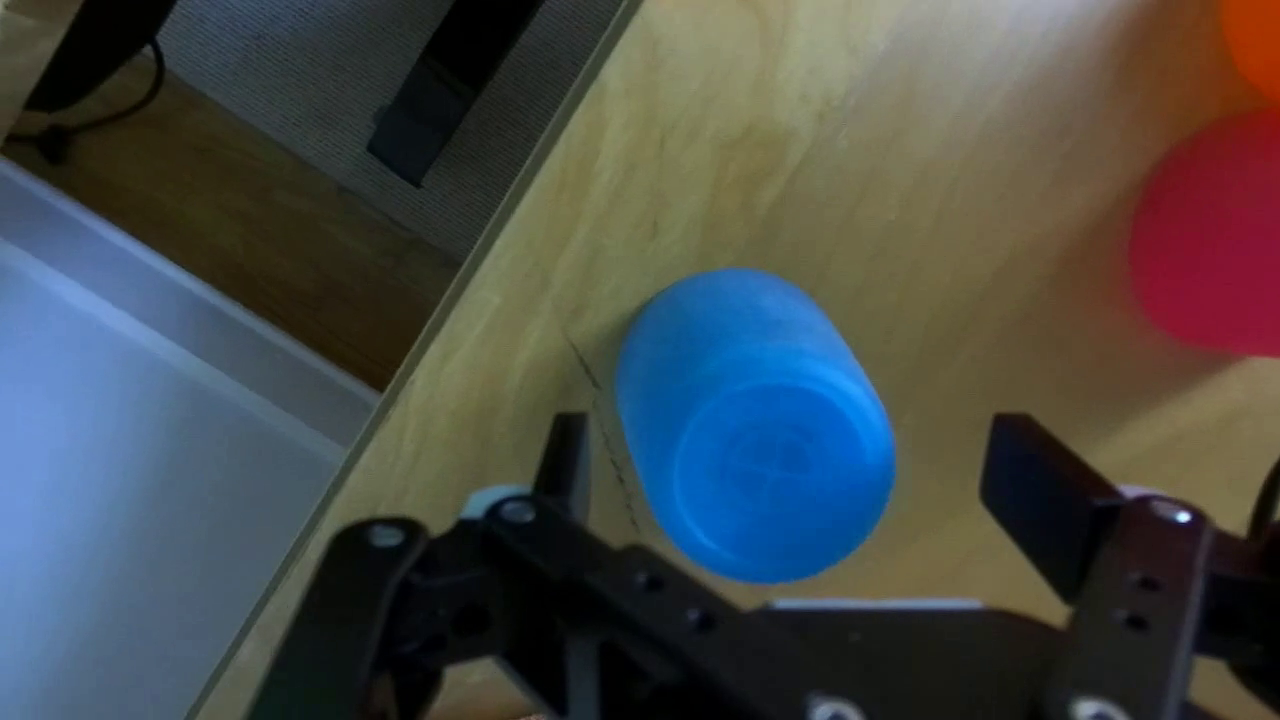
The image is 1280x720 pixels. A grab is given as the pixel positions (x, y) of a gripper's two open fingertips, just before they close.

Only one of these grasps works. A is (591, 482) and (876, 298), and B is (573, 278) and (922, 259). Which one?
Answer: A

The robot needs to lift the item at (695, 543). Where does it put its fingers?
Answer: [[605, 481], [890, 347]]

